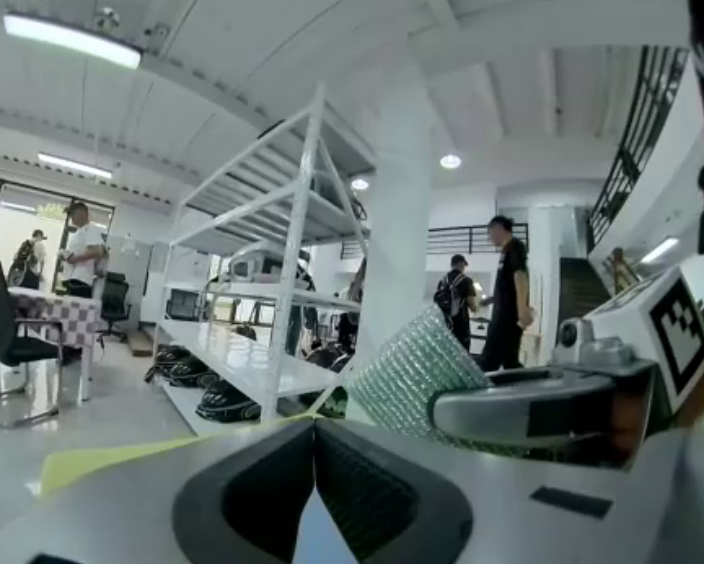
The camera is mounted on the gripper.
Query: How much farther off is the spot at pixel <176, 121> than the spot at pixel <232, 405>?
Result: Seen from the camera, the spot at pixel <176, 121> lies further off than the spot at pixel <232, 405> by about 1.02 m.
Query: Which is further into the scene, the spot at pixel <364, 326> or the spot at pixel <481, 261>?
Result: Between the spot at pixel <364, 326> and the spot at pixel <481, 261>, the one lying at greater depth is the spot at pixel <481, 261>.
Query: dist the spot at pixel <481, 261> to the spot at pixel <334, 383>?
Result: The straight-line distance between the spot at pixel <481, 261> and the spot at pixel <334, 383> is 6.68 m.
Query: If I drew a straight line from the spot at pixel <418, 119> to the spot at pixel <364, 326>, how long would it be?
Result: Between the spot at pixel <418, 119> and the spot at pixel <364, 326>, the distance is 1.26 m.
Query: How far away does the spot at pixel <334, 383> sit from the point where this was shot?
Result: The spot at pixel <334, 383> has a depth from the camera of 1.20 m.
